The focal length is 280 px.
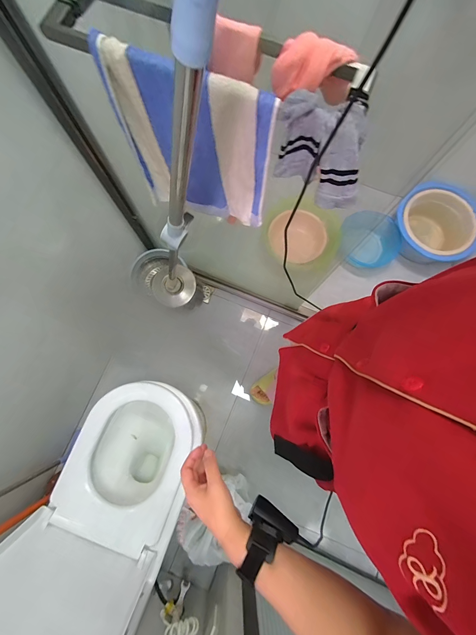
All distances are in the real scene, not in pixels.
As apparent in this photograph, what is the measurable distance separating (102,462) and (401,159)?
183.7 cm

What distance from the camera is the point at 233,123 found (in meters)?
0.408

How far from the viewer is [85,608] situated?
0.629m

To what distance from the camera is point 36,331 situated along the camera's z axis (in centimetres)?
111.8

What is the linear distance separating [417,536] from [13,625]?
2.631ft

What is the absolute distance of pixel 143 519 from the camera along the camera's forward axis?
0.815 m

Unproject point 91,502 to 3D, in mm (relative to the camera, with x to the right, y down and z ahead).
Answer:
(-417, 527, 790)

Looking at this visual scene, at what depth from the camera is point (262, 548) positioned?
0.342m

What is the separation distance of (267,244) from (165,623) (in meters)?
1.439

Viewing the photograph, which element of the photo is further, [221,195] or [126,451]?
[126,451]

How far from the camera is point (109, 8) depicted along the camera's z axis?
42.0 centimetres

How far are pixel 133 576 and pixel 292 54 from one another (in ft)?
3.812

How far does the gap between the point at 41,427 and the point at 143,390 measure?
0.525 m

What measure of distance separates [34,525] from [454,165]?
6.595ft

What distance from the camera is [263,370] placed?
4.393ft

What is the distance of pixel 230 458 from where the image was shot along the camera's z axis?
3.991ft

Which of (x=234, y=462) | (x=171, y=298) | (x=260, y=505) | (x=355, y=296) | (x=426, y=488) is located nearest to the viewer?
(x=426, y=488)

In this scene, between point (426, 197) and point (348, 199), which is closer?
point (348, 199)

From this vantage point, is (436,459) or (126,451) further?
(126,451)

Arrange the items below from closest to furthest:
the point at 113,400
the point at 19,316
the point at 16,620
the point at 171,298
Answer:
the point at 16,620, the point at 113,400, the point at 171,298, the point at 19,316

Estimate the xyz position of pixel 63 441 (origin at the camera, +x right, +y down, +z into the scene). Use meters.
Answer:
(-0.698, 0.494, 1.105)

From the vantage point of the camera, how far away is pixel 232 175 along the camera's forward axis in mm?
514

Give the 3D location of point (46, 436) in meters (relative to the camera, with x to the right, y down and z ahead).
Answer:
(-0.737, 0.457, 1.063)
